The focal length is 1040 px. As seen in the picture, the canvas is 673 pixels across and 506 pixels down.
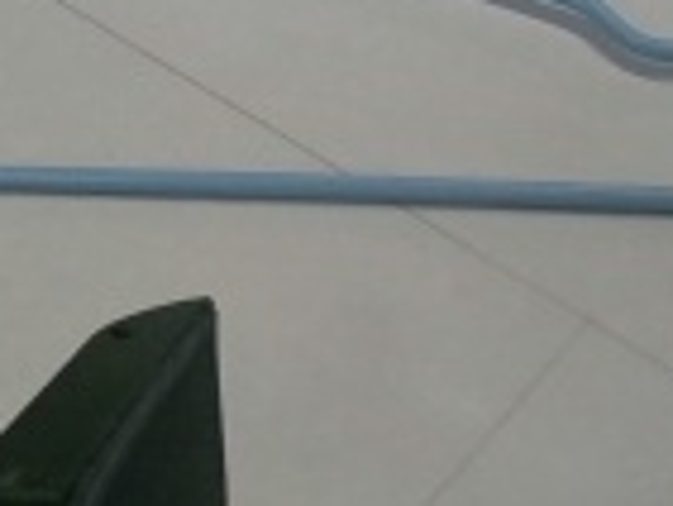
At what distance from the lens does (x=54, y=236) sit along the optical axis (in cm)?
20.5

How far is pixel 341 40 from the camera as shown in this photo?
0.224 m

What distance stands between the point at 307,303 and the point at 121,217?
0.044m

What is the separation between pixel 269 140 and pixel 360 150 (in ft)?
0.061

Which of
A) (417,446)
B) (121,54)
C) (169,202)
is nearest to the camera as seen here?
(417,446)

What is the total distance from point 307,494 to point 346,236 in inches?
2.00

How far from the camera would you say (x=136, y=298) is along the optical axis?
0.193 m

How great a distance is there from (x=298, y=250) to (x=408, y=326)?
0.027m

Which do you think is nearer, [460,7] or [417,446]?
[417,446]

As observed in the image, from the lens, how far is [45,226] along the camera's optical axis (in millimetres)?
208

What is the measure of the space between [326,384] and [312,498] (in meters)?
0.021

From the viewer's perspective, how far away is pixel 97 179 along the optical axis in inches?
8.25

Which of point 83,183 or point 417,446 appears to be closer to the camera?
point 417,446

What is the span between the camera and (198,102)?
0.724 ft

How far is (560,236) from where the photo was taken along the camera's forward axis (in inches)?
7.22

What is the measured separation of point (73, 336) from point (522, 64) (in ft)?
0.333

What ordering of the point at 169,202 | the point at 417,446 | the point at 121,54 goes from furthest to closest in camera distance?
1. the point at 121,54
2. the point at 169,202
3. the point at 417,446

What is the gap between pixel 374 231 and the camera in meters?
0.192

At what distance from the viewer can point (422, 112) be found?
20.8cm

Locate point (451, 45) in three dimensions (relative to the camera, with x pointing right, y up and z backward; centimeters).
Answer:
(2.4, 4.3, -21.8)

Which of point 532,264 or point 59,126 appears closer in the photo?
point 532,264

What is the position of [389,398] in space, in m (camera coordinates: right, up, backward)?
(0.009, -0.024, -0.170)

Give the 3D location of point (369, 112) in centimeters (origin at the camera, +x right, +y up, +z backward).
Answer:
(0.7, 2.8, -21.0)
